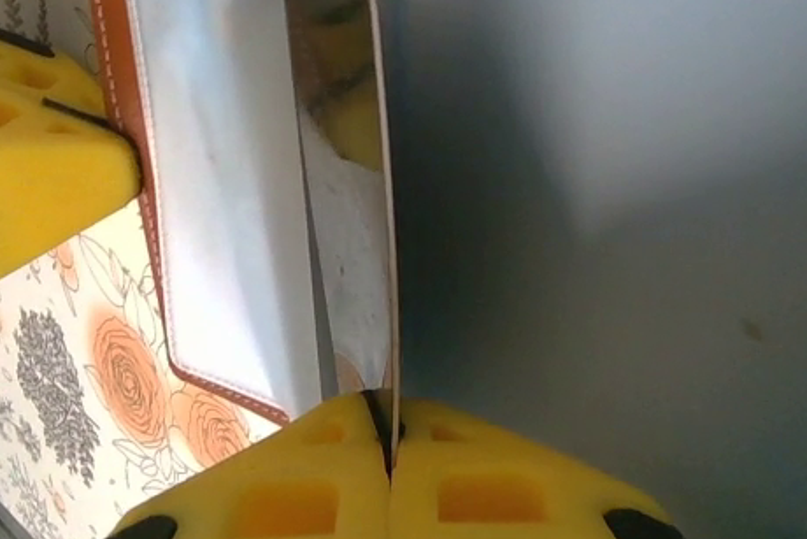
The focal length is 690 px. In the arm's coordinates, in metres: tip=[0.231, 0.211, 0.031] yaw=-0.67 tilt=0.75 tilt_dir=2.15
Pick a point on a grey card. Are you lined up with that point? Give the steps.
Grey card: at (341, 155)
Where the gripper would land, going straight down: (474, 373)
Gap right in the image ~ -0.007 m
Gap up in the image ~ 0.038 m
Image right, in the arm's axes = (cos(yaw), sin(yaw)) = (cos(-0.67), sin(-0.67)) = (0.784, -0.621)
Image up, in the arm's axes = (-sin(yaw), cos(yaw)) = (0.621, 0.784)
Move = gap right * image right + gap up * image up = -0.007 * (0.784, -0.621) + 0.038 * (0.621, 0.784) = (0.018, 0.034) m
New position = tip + move = (0.231, 0.211) + (0.018, 0.034) = (0.249, 0.245) m
Distance to move = sqrt(0.018**2 + 0.034**2) = 0.038 m
Lined up (within 0.02 m)? 0.038 >= 0.02, so no
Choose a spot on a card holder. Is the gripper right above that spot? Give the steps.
Card holder: at (109, 14)
Where the gripper would land, going straight down: (474, 373)
Gap right in the image ~ -0.080 m
Gap up in the image ~ 0.057 m
Image right, in the arm's axes = (cos(yaw), sin(yaw)) = (cos(-0.67), sin(-0.67)) = (0.784, -0.621)
Image up, in the arm's axes = (-sin(yaw), cos(yaw)) = (0.621, 0.784)
Move = gap right * image right + gap up * image up = -0.080 * (0.784, -0.621) + 0.057 * (0.621, 0.784) = (-0.027, 0.094) m
New position = tip + move = (0.231, 0.211) + (-0.027, 0.094) = (0.204, 0.305) m
Distance to move = sqrt((-0.027)**2 + 0.094**2) = 0.098 m
Lined up (within 0.02 m)? 0.098 >= 0.02, so no
